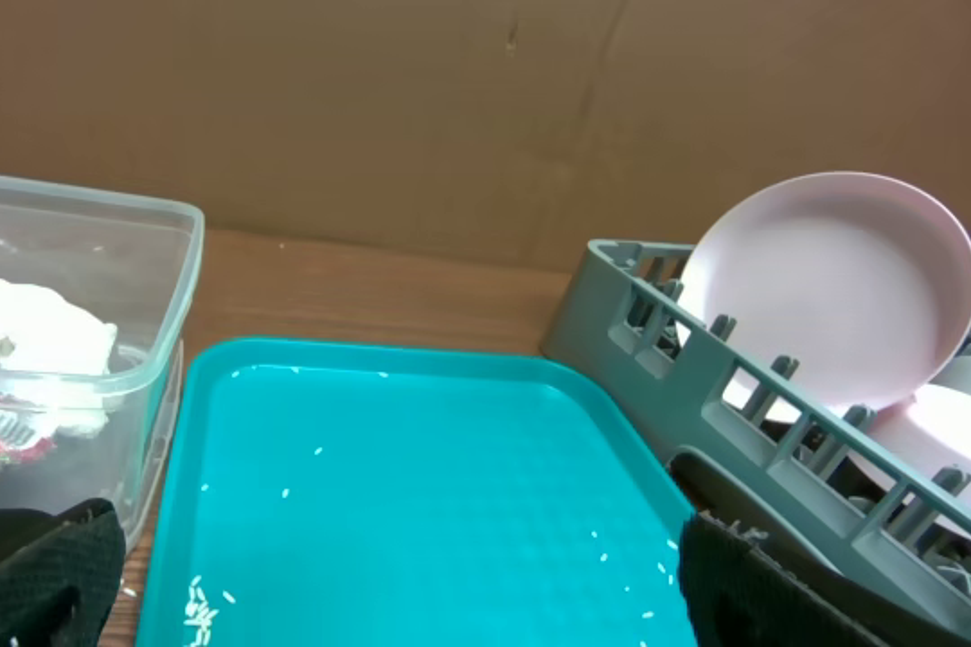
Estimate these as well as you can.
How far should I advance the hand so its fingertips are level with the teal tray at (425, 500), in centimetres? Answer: 18.1 centimetres.
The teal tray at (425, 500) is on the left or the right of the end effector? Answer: Right.
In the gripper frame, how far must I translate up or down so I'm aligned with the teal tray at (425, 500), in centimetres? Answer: Down: 16.1 centimetres.
